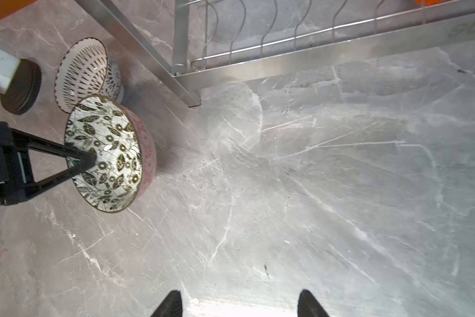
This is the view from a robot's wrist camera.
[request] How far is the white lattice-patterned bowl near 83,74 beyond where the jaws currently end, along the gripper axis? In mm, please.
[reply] 326 mm
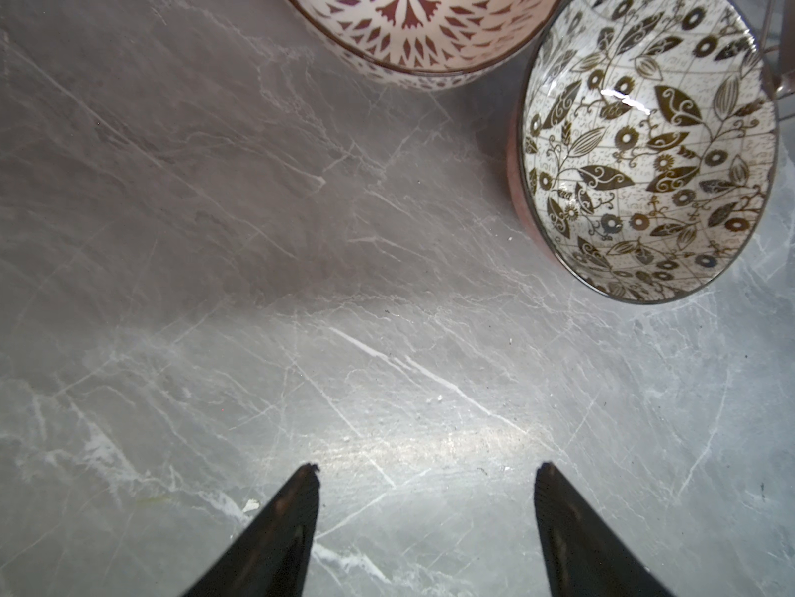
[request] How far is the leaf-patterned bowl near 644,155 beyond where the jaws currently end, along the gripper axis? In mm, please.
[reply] 125 mm
